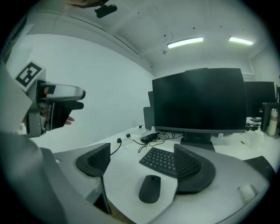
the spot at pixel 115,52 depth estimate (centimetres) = 131.7
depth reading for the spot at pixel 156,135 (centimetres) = 50.9
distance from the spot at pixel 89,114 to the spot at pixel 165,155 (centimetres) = 116.8
